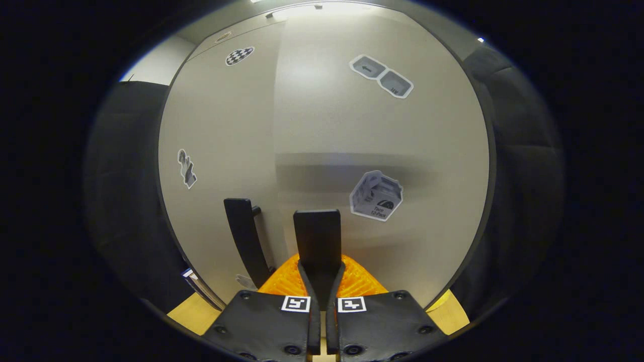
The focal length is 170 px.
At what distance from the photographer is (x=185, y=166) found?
0.261m

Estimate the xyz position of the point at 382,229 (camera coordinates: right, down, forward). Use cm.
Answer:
(6.6, 5.6, 16.6)

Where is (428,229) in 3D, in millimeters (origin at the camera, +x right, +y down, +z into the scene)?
(129, 62, 161)

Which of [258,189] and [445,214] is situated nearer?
[445,214]

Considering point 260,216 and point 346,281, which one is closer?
point 346,281

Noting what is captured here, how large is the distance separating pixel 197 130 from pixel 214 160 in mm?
96

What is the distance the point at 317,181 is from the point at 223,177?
0.669 feet

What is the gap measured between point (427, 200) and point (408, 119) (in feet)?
0.340

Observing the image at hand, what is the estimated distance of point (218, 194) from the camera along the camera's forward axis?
0.877 feet

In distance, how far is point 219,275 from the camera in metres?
0.308

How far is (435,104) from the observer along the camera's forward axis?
0.135m

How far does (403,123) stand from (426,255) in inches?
7.49

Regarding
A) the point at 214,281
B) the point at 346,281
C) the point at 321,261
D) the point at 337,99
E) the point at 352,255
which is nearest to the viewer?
the point at 346,281

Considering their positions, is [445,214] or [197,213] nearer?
[445,214]

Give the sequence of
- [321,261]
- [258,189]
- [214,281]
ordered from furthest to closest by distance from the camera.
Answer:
[214,281] → [258,189] → [321,261]

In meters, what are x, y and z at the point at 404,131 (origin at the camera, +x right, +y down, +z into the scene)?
(0.086, -0.063, 0.146)

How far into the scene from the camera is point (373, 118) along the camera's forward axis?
5.78 inches

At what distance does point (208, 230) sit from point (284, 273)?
0.966 feet

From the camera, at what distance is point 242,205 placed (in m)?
0.169

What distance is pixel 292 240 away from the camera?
6.65 inches

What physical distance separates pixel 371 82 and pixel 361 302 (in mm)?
214

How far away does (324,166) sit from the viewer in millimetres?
159

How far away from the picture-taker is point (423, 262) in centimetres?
16.8
